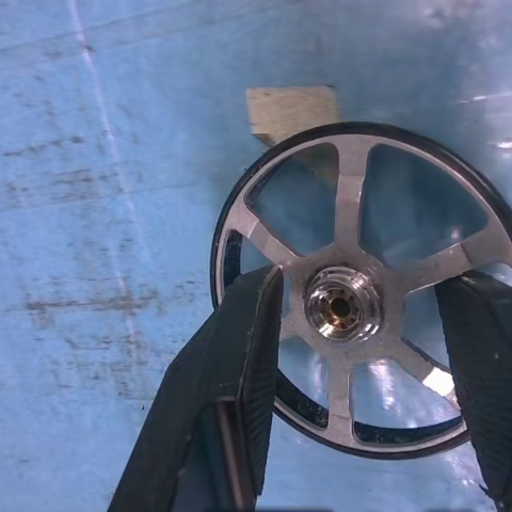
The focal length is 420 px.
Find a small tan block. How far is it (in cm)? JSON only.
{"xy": [290, 110], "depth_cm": 11.3}
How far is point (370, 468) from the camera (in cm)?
15.0
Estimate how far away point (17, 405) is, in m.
0.178
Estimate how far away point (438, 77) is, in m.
0.103
